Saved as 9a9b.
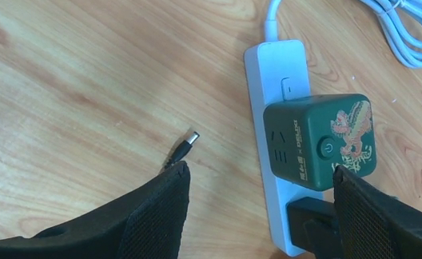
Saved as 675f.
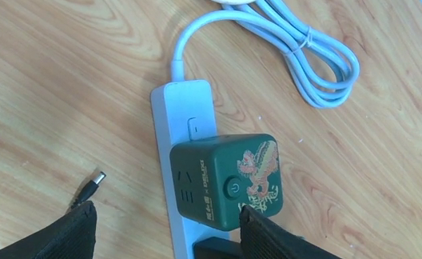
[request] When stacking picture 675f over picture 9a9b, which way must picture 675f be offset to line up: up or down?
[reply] up
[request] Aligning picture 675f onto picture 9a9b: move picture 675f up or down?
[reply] up
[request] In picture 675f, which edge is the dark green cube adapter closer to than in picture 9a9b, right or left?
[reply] left
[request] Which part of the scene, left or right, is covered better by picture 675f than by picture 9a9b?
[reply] right
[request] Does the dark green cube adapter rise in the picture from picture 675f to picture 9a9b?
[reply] yes
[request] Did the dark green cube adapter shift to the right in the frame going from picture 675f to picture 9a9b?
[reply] yes
